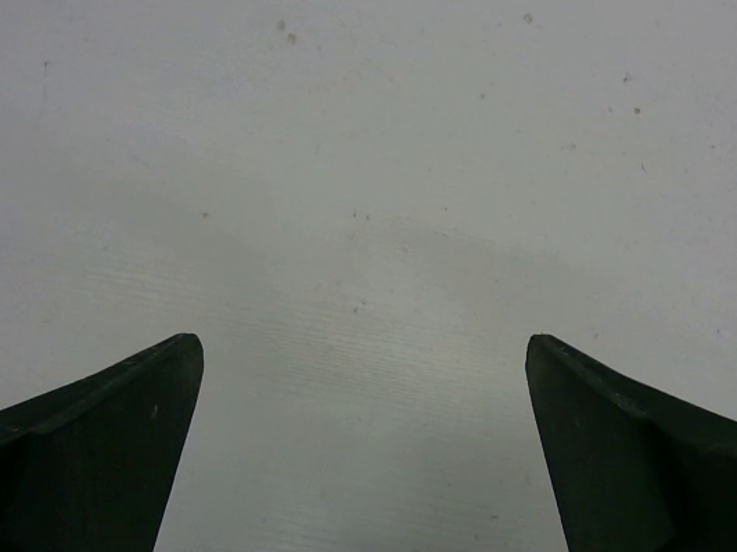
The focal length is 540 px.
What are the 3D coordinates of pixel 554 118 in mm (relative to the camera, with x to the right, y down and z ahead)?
(136, -115, 389)

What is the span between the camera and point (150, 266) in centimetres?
30.2

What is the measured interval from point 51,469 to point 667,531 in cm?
9.3

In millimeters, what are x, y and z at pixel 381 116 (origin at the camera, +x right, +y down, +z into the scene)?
(9, -105, 357)

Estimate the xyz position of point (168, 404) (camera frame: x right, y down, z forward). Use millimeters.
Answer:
(-48, 31, 130)

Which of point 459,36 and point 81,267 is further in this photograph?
point 459,36

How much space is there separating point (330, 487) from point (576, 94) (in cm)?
32.6

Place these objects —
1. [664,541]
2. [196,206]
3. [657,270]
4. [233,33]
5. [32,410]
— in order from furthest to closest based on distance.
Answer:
[657,270]
[233,33]
[196,206]
[32,410]
[664,541]

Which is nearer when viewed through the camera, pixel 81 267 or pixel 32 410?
pixel 32 410

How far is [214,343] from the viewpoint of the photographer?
0.299 meters

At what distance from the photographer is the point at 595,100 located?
0.402m

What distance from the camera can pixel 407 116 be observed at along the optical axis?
14.22 inches

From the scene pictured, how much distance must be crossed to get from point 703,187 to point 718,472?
0.420 meters

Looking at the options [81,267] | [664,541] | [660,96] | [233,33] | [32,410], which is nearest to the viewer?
[664,541]

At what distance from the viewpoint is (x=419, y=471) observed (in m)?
0.307

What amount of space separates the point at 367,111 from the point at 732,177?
298 millimetres

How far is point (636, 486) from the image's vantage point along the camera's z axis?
0.268 feet

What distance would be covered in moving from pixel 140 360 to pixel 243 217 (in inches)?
8.06

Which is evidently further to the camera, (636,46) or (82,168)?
(636,46)

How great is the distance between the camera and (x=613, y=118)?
402 millimetres

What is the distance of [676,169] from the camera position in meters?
0.405

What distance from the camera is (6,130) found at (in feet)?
0.993
